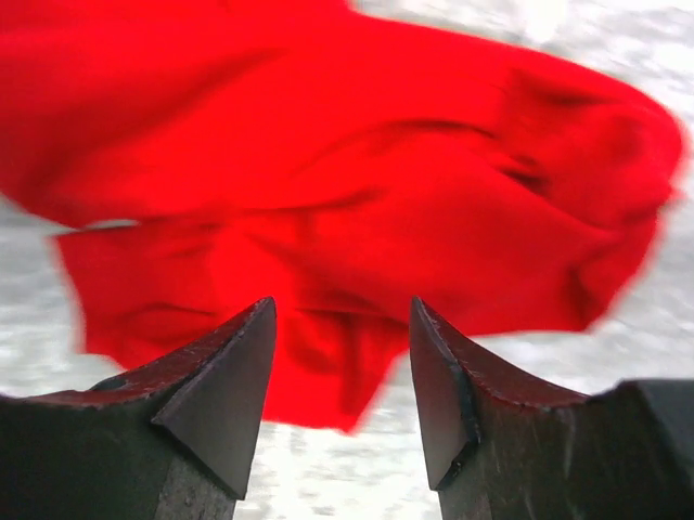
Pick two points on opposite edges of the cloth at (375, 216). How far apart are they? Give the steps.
True span ≈ 31.0 cm
Endpoints: (32, 213), (658, 219)
Span in pixels = √((658 - 32)² + (219 - 213)²) = 626 px
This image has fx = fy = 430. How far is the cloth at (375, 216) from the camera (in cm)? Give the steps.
Depth = focal length × true span / span in pixels = 430 × 31.0 / 626 = 21.3 cm
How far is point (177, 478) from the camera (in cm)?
7.1
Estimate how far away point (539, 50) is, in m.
0.200
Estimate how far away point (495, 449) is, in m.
0.058
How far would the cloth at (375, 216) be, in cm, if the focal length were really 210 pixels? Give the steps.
Depth = focal length × true span / span in pixels = 210 × 31.0 / 626 = 10.4 cm
